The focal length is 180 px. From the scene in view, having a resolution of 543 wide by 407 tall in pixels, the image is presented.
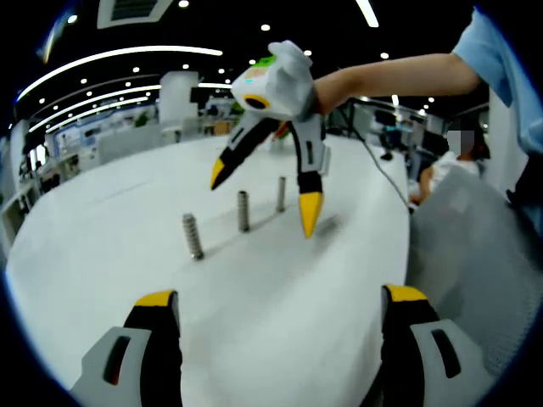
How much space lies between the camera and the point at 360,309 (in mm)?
142

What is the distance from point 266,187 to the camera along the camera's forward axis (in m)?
0.385

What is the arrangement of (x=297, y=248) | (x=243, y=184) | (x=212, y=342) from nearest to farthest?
(x=212, y=342), (x=297, y=248), (x=243, y=184)

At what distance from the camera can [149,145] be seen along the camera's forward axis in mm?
825

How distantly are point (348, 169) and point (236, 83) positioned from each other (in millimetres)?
518

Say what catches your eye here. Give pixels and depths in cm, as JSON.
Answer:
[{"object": "bare pin", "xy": [280, 193], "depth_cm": 28.6}]

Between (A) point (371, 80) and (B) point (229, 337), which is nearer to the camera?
(B) point (229, 337)

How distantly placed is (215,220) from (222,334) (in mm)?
180

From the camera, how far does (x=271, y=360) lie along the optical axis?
0.332ft

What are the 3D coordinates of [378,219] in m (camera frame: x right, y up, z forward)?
(0.188, -0.021, 0.295)

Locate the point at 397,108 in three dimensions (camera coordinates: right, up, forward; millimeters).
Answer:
(3492, 2854, 3769)

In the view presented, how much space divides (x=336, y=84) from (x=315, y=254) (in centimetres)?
21.7

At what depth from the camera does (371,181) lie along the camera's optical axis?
48.9cm

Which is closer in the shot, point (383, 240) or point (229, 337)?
point (229, 337)

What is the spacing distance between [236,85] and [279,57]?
0.164 feet

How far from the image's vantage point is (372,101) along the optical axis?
410.1 centimetres

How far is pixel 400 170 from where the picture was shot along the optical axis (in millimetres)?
682

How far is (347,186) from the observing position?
42.5 centimetres
